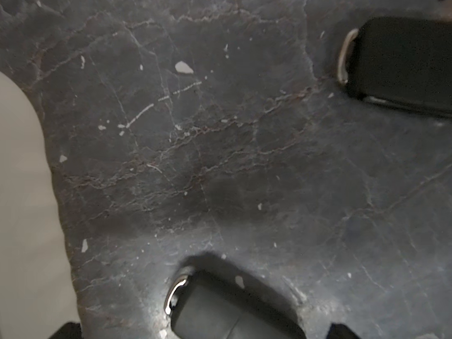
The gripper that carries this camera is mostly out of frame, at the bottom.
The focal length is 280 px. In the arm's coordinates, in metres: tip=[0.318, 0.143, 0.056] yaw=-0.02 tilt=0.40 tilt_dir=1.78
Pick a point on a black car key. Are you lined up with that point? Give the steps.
Black car key: pixel (241, 334)
Spot straight below the gripper: (217, 284)
Error right in the picture ≈ 0.011 m
Error up in the picture ≈ -0.022 m
Picture right, in the arm's axes = (cos(yaw), sin(yaw)) = (cos(-0.02), sin(-0.02)) = (1.000, -0.020)
Picture up, in the arm's axes = (-sin(yaw), cos(yaw)) = (0.020, 1.000)
Move = error right × picture right + error up × picture up = 0.011 × (1.000, -0.020) + (-0.022) × (0.020, 1.000) = (0.011, -0.022) m
New position = tip + move = (0.318, 0.143) + (0.011, -0.022) = (0.329, 0.121) m
Length of the move = √(0.011² + (-0.022)²) = 0.025 m
Lined up (within 0.02 m)? 0.025 ≥ 0.02, so no
